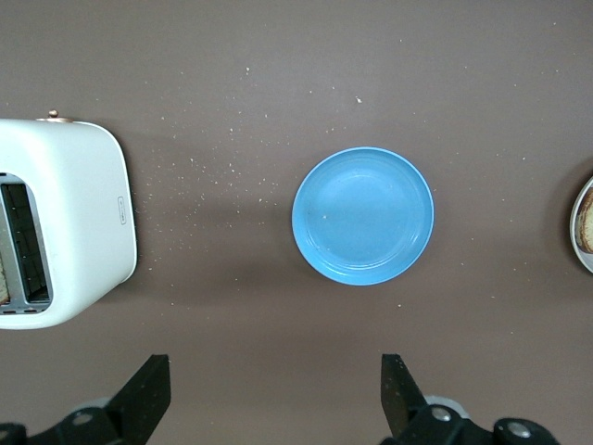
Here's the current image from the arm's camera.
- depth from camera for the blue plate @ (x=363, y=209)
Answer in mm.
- I'd estimate 516 millimeters.
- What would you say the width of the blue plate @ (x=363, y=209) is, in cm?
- I'd say 19.8 centimeters.
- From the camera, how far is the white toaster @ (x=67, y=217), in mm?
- It's about 367 millimeters away.
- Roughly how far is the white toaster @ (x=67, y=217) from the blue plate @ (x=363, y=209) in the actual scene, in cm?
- 36.4 centimeters
